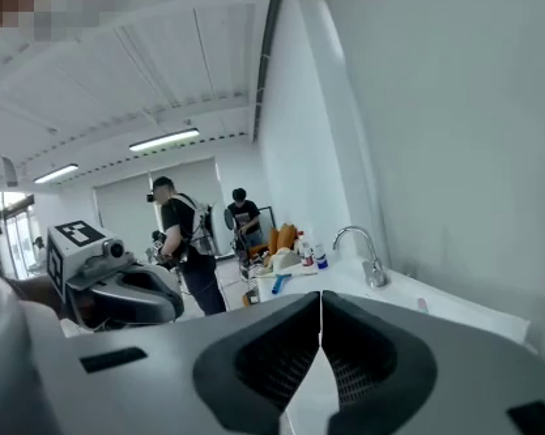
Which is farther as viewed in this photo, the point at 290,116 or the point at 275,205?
the point at 275,205

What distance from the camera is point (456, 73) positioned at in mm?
317

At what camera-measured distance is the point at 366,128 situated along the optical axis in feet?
2.768

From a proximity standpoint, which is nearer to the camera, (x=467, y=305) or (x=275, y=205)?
(x=467, y=305)

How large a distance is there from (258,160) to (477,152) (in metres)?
4.123

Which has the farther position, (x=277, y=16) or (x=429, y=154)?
(x=277, y=16)

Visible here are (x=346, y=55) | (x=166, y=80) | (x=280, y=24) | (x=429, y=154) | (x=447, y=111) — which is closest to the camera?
(x=447, y=111)

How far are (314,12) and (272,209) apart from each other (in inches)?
142.16

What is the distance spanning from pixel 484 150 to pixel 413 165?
0.972 ft

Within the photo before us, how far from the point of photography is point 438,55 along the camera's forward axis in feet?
1.133

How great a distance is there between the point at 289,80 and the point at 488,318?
1685 mm

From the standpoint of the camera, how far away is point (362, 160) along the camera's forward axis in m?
0.897

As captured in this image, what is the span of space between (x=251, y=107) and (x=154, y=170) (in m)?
2.600

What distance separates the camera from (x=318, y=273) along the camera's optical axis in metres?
0.986

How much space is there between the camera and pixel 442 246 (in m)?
0.569

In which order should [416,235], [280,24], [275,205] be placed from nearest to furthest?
[416,235]
[280,24]
[275,205]

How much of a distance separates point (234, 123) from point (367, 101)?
11.050 feet

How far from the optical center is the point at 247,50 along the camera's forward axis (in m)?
1.744

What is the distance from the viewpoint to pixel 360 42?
662 millimetres

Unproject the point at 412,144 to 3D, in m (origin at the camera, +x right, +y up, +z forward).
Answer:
(0.526, 0.277, 0.594)

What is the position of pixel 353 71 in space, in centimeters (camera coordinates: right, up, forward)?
(38.5, 76.0, 79.2)

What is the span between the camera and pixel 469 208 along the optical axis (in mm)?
422

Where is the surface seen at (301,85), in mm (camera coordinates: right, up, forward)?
(148, 838, 1087)
